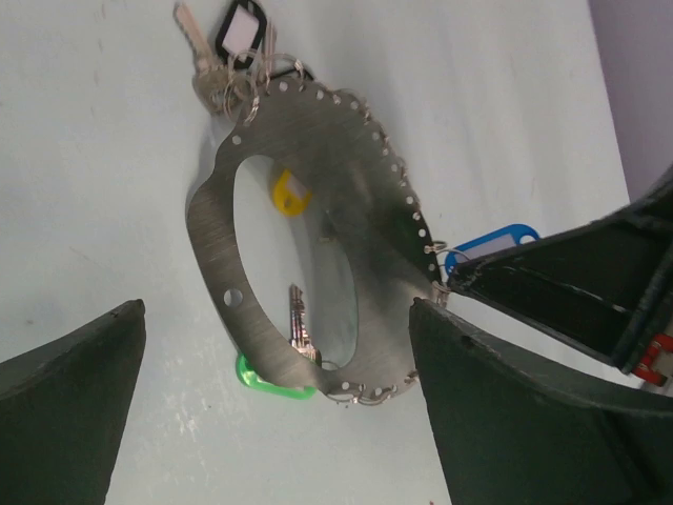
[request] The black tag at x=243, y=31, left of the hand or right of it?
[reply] Left
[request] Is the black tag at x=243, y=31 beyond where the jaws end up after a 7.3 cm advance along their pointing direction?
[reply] Yes
